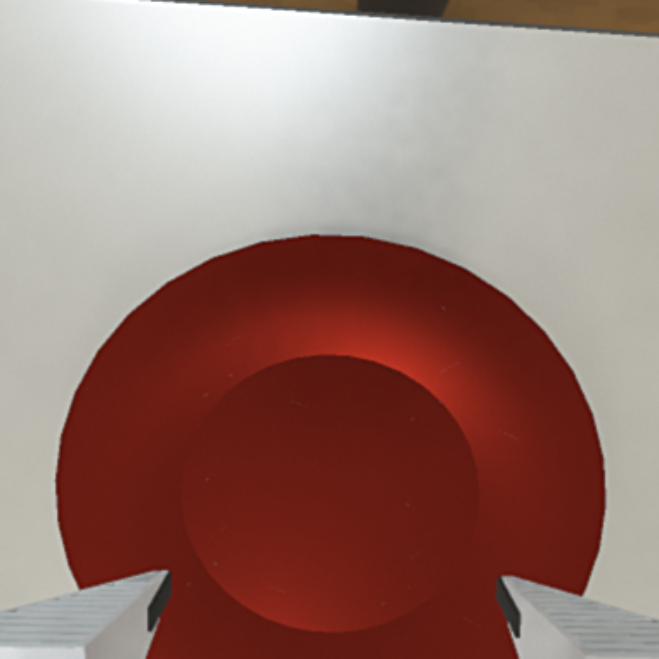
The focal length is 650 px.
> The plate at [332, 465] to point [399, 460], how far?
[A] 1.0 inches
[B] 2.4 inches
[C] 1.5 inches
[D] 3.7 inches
[A] 1.0 inches
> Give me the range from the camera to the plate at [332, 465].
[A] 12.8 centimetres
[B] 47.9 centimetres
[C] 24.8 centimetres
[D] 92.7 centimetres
[C] 24.8 centimetres
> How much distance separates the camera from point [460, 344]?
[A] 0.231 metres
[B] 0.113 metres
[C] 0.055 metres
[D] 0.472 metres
[A] 0.231 metres
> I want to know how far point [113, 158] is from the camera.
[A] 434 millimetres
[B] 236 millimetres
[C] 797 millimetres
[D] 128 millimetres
[B] 236 millimetres
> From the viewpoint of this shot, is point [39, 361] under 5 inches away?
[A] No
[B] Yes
[A] No
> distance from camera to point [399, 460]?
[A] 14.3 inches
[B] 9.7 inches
[B] 9.7 inches
